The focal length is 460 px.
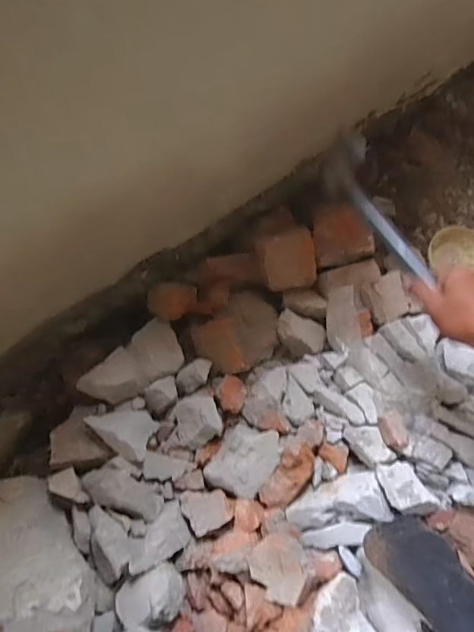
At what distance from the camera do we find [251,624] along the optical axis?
57.5 centimetres

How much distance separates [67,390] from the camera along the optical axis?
0.70 metres

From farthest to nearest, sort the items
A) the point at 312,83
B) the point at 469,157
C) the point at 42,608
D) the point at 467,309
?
the point at 469,157
the point at 312,83
the point at 42,608
the point at 467,309

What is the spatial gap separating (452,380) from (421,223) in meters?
0.28

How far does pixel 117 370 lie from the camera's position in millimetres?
661

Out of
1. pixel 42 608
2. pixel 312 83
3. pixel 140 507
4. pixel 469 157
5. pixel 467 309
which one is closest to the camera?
pixel 467 309

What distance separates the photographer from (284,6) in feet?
2.38

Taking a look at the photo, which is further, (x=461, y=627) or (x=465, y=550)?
(x=465, y=550)

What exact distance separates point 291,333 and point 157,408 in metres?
0.23

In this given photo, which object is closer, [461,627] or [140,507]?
[461,627]

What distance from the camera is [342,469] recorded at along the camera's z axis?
2.111 ft

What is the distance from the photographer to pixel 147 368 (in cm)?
68.8

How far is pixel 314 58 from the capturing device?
29.54 inches

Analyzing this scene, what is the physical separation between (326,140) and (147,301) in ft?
1.27

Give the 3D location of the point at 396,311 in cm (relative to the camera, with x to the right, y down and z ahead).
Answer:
(23.8, -0.6, 69.4)

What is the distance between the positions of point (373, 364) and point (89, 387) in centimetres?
40.6

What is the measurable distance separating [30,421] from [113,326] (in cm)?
18.9

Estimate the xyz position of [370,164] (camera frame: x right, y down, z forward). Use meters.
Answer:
(0.232, -0.263, 0.807)

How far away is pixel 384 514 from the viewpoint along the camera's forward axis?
598mm

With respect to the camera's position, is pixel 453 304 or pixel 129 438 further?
pixel 129 438

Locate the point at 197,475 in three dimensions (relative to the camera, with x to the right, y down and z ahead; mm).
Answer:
(-57, 226, 660)

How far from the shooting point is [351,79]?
2.399ft

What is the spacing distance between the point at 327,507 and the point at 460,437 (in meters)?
0.20
